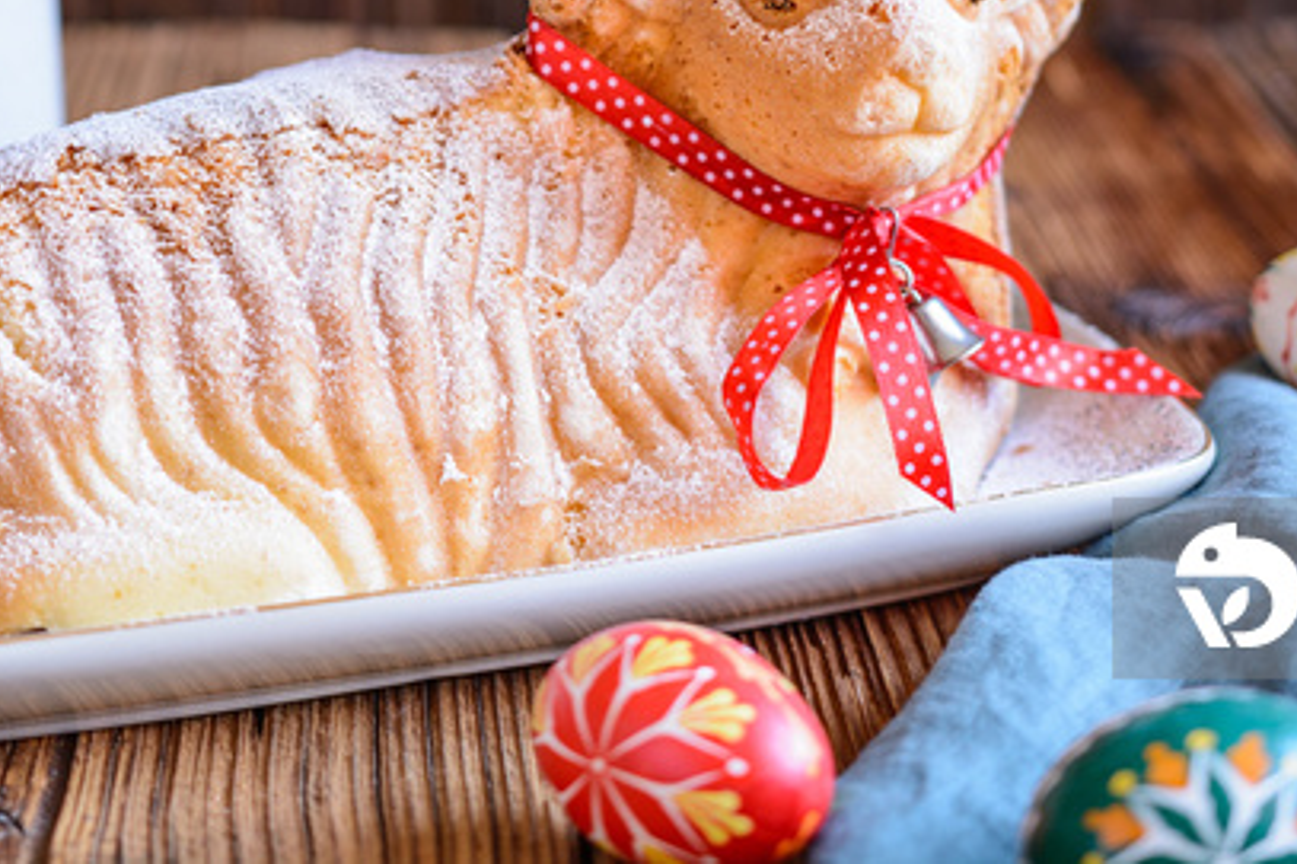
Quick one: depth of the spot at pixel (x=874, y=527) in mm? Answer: About 719 millimetres.
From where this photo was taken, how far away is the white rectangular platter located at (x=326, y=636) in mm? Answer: About 684 millimetres.
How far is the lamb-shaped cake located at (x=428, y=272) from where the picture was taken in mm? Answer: About 719 millimetres.
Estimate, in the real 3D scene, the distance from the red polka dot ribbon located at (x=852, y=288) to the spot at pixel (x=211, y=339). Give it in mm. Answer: About 134 millimetres.
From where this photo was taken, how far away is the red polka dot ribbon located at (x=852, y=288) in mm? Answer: About 740 millimetres.
